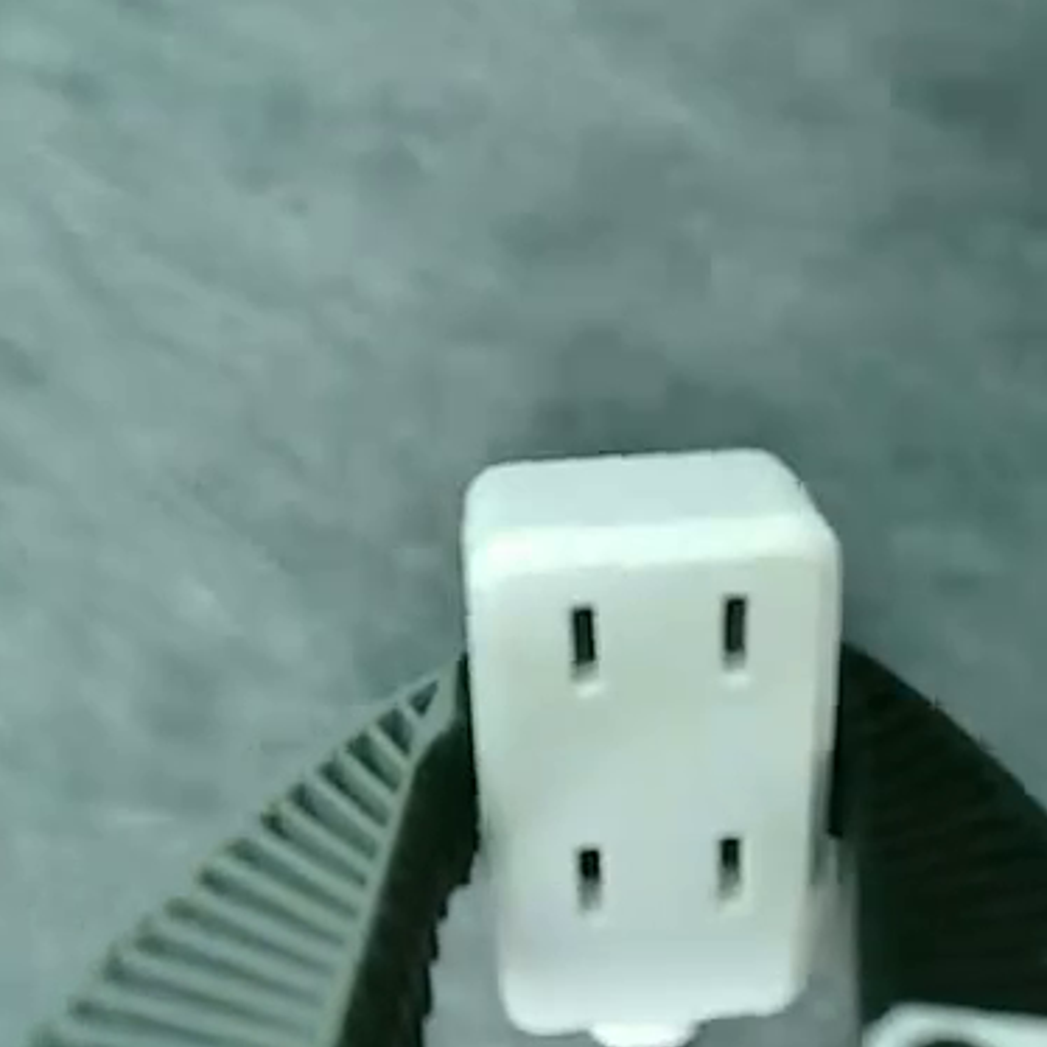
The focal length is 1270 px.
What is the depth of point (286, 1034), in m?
0.08
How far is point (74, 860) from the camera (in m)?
0.15
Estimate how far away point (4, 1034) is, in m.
0.16
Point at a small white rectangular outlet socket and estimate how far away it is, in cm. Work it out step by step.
Location: (656, 592)
Endpoints: (476, 759), (831, 744)
Apparent span = √((831 - 476)² + (759 - 744)²) = 355 px
Actual span ≈ 3.1 cm
Depth = focal length · actual span / apparent span = 1270 · 3.1 / 355 = 11.1 cm
